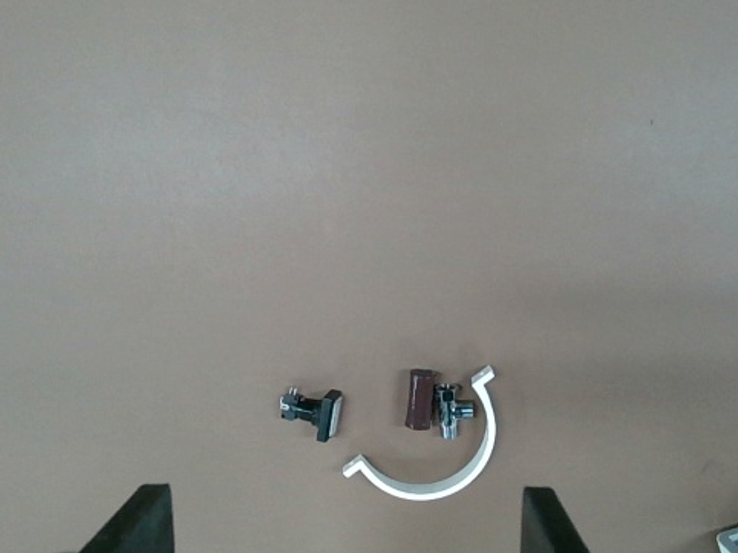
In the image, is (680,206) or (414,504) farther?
(414,504)

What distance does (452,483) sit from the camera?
0.648 metres

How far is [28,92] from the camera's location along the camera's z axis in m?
0.636

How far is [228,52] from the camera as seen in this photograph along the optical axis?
62.0 centimetres

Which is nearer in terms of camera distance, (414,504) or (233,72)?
(233,72)

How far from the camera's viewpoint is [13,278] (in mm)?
660

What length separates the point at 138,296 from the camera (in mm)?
655

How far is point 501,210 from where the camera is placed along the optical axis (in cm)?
62.3

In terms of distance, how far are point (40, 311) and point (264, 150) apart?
308 millimetres

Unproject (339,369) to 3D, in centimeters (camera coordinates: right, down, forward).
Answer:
(-3.3, 10.3, 65.1)

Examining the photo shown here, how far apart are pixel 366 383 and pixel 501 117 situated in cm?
31.7

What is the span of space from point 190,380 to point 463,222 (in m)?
0.346

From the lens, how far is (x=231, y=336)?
2.145ft

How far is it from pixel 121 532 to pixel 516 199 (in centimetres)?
55.4

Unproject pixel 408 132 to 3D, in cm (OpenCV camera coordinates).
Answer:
(4.1, -14.8, 61.9)

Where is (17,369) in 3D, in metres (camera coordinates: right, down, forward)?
(-0.396, 0.106, 0.671)

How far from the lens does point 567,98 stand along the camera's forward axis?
60.6cm

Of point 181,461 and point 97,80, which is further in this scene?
point 181,461

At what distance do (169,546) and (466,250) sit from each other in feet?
1.680

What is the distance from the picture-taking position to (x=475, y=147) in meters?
0.616

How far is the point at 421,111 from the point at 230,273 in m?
0.265
